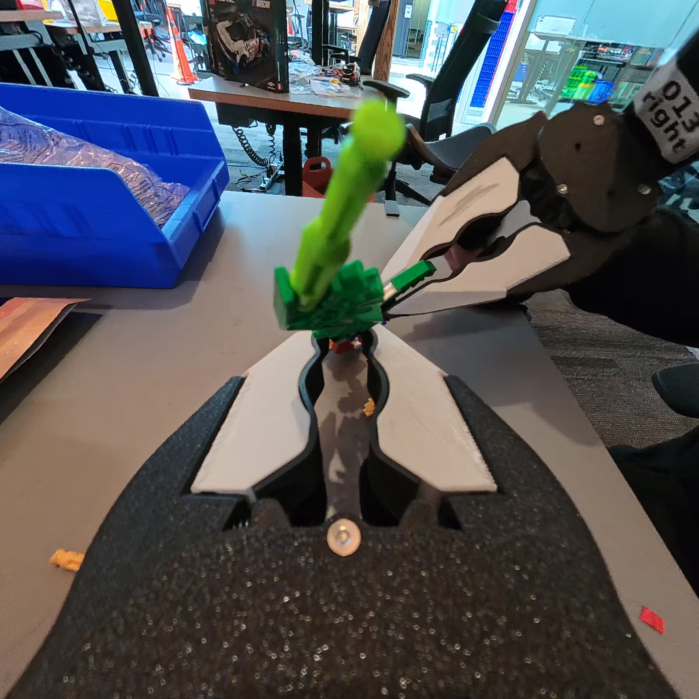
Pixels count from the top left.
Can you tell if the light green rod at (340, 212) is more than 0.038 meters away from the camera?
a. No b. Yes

b

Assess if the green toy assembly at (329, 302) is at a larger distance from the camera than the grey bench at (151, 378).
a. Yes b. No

b

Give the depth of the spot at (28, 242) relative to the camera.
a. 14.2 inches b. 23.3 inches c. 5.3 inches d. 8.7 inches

d

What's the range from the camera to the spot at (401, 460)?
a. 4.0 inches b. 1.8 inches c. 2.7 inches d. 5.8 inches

c

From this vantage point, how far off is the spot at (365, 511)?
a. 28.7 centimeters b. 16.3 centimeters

b

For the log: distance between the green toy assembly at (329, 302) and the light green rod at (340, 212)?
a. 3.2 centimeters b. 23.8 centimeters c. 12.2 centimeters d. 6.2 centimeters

a

